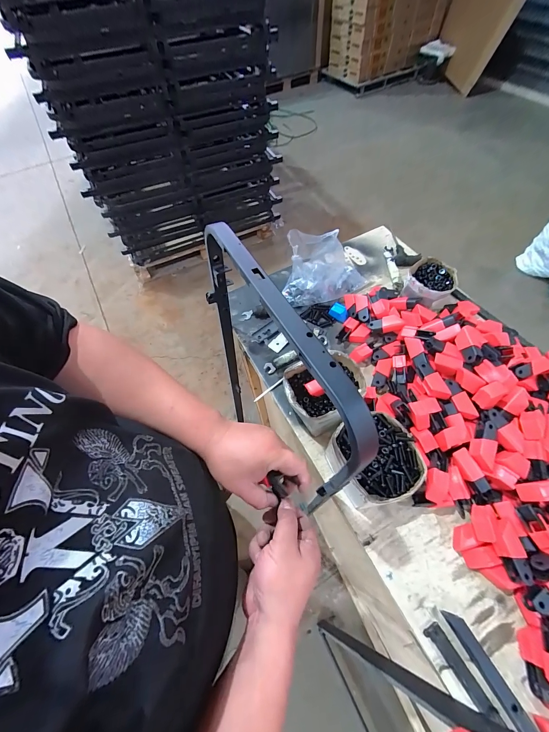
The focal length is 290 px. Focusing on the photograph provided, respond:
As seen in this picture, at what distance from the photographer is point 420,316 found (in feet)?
2.388

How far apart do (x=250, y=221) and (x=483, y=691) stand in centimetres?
235.9

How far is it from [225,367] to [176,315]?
0.551m

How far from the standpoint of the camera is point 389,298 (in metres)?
0.796

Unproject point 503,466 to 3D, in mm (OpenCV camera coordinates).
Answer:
(420, 185, 523)

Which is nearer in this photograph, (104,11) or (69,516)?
(69,516)

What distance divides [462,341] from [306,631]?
1177 mm

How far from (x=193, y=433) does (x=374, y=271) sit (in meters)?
0.773

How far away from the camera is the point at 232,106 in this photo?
1567mm

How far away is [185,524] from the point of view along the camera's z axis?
0.866 ft

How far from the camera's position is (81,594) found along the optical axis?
185 millimetres

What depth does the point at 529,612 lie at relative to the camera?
1.540ft

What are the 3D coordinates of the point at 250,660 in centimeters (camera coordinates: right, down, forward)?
(-2.2, 28.0, 27.1)

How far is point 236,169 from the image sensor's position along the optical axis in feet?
6.010

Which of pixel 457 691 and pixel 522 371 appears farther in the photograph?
pixel 522 371

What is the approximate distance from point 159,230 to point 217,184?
483 mm

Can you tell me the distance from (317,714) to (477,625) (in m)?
0.936

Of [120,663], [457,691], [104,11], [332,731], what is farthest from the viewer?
[104,11]

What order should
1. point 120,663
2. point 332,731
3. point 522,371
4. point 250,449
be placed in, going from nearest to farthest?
point 120,663 < point 250,449 < point 522,371 < point 332,731

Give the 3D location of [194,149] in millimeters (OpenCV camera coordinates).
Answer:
(-449, -1219, 1606)

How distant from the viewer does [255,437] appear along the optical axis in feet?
1.193

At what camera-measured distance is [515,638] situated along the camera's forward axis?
461 mm

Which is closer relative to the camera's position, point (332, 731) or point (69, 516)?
point (69, 516)
